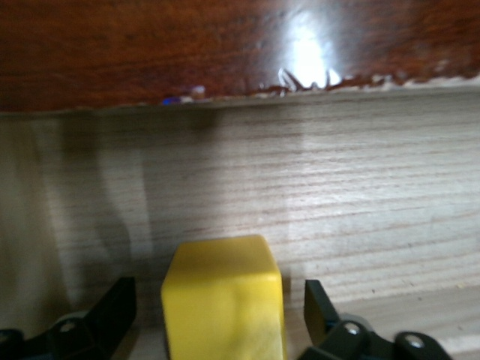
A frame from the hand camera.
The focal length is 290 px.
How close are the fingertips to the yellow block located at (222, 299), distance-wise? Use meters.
0.047 meters

